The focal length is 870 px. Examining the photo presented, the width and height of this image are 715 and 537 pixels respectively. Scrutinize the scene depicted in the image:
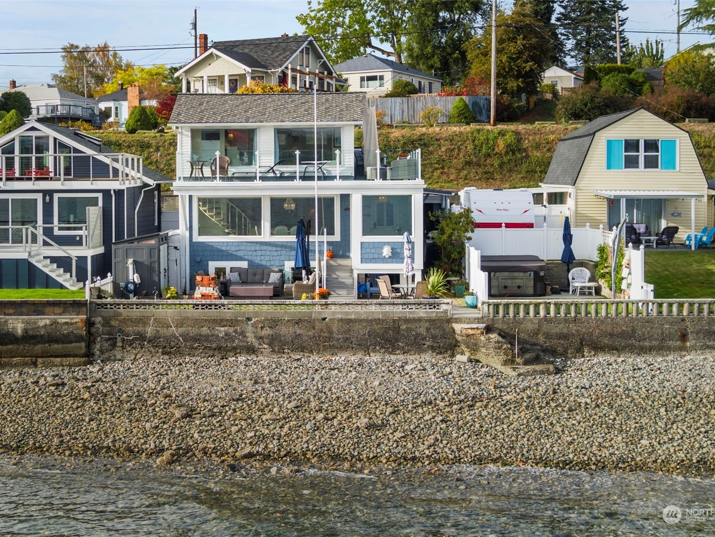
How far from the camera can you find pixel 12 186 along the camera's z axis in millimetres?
25282

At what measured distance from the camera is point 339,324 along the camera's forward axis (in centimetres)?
2089

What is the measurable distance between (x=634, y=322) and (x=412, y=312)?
533cm

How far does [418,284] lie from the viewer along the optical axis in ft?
76.8

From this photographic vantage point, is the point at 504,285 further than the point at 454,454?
Yes

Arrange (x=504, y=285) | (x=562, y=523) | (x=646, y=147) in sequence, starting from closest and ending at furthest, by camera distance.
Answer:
1. (x=562, y=523)
2. (x=504, y=285)
3. (x=646, y=147)

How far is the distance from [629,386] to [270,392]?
304 inches

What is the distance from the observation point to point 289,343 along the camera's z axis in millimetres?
20899

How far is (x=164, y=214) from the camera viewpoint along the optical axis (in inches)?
1292

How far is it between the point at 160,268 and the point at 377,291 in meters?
6.03

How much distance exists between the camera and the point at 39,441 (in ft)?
53.9

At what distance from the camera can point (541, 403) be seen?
1775 centimetres

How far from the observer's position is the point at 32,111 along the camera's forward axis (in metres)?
60.5

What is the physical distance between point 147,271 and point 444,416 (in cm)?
1019

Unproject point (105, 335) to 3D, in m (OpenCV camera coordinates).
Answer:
(-6.10, 1.62, 20.99)

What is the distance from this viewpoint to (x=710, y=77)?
165 ft

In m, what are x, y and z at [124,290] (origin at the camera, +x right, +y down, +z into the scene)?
(-6.19, 0.58, 23.10)

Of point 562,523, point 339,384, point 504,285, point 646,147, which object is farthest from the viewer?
point 646,147

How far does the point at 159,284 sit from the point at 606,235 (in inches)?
504

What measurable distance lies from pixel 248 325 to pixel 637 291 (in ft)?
32.3

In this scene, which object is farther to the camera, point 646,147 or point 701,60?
point 701,60

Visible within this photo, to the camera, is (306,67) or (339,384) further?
(306,67)

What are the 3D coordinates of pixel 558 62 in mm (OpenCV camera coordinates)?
(14833, -15166, 64257)
